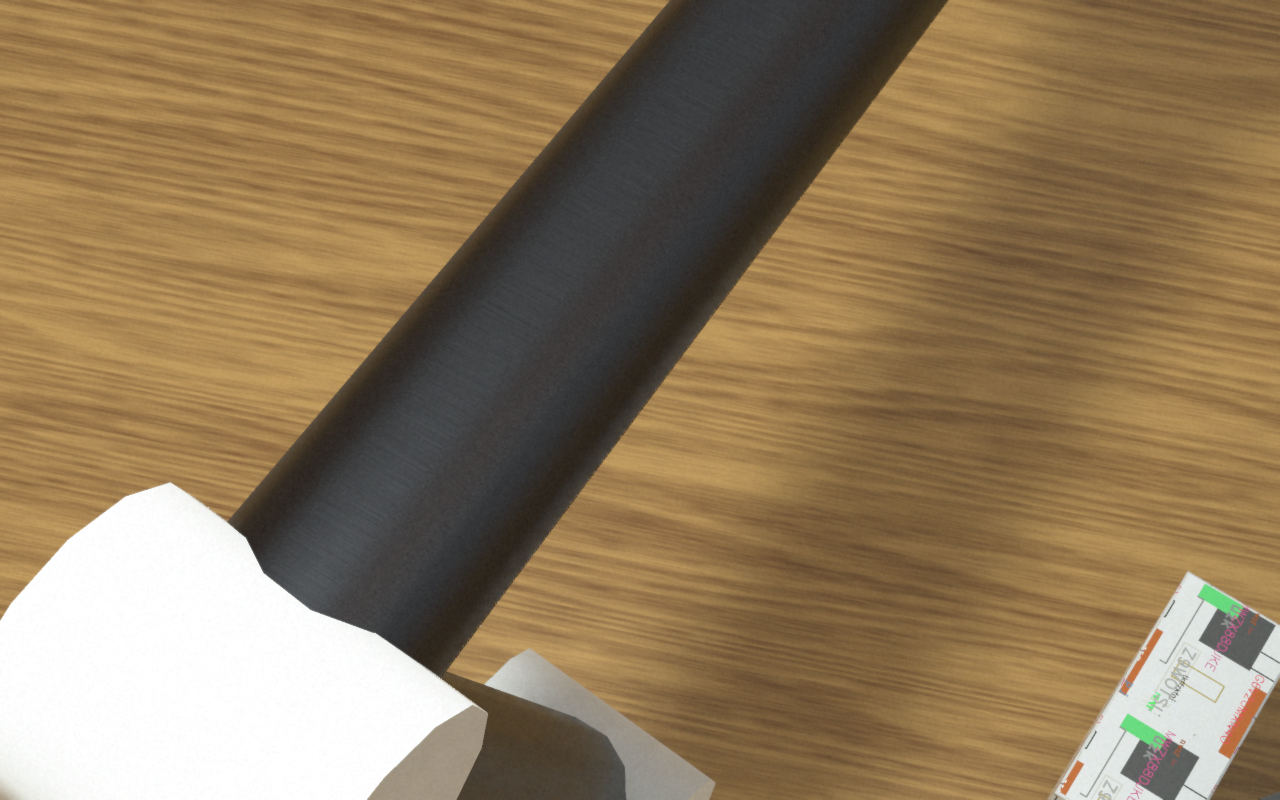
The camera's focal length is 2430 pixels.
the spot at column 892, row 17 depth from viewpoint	53.7 cm
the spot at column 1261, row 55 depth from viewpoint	107.2 cm
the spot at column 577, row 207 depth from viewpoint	48.4 cm
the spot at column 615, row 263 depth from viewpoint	47.9 cm
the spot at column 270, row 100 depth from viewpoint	105.8 cm
